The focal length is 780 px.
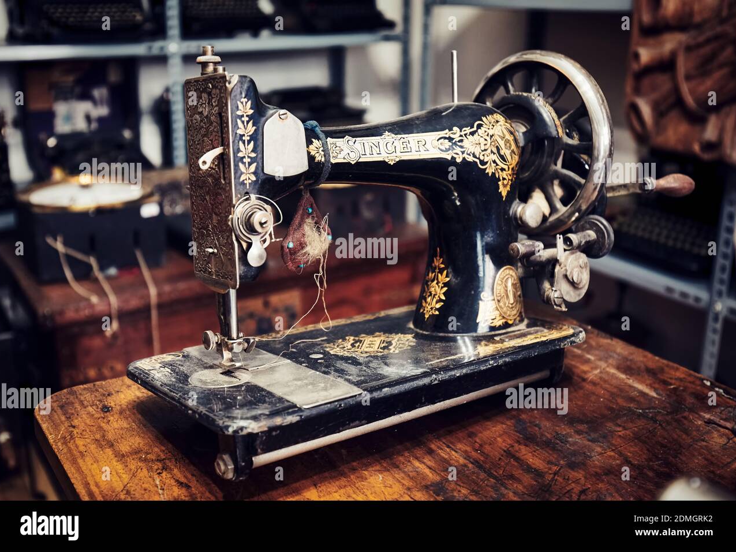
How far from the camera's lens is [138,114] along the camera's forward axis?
3073mm

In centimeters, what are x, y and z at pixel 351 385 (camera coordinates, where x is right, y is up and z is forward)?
(-3, -17, 123)

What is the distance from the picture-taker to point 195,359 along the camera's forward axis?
1.33 m

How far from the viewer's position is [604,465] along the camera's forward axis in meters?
1.24

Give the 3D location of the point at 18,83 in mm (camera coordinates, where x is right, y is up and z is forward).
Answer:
(-1282, 707, 2847)

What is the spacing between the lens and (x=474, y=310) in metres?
1.49

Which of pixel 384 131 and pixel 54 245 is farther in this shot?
pixel 54 245

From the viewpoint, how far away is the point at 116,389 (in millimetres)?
1479

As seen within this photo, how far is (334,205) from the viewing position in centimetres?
278

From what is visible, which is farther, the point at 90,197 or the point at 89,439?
the point at 90,197

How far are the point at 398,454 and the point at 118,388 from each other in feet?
1.87

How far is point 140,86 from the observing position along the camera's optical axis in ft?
10.2

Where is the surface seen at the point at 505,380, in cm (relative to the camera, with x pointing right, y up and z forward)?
(25, -19, 144)

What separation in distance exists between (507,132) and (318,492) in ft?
2.45

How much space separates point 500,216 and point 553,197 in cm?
12

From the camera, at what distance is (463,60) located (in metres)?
3.68

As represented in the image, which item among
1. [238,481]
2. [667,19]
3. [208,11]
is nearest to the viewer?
[238,481]

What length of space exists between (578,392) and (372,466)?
485mm

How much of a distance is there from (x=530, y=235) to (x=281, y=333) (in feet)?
1.80

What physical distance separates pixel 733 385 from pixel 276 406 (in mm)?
2303

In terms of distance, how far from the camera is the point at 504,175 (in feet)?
4.81

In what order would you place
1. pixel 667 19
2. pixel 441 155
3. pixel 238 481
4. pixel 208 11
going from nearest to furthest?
pixel 238 481 < pixel 441 155 < pixel 667 19 < pixel 208 11

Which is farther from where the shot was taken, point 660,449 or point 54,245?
point 54,245
